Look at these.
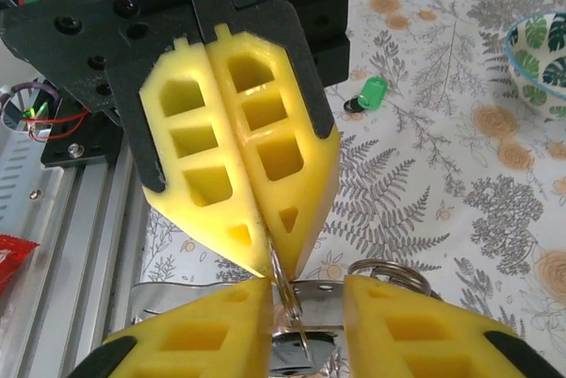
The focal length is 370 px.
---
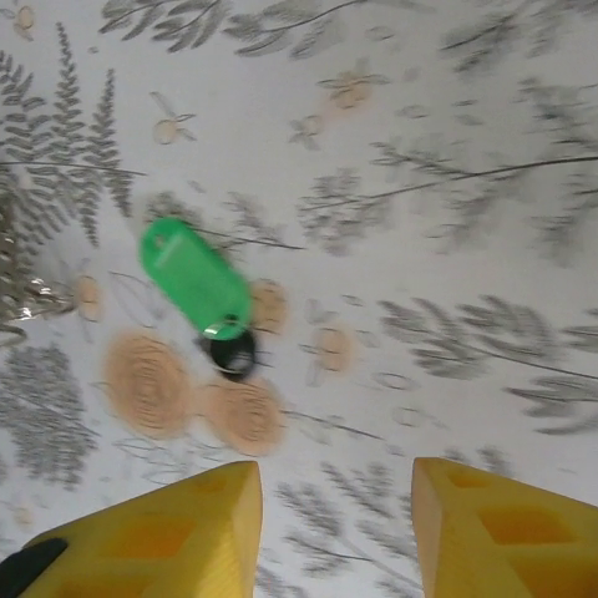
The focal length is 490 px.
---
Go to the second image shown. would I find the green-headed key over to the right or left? left
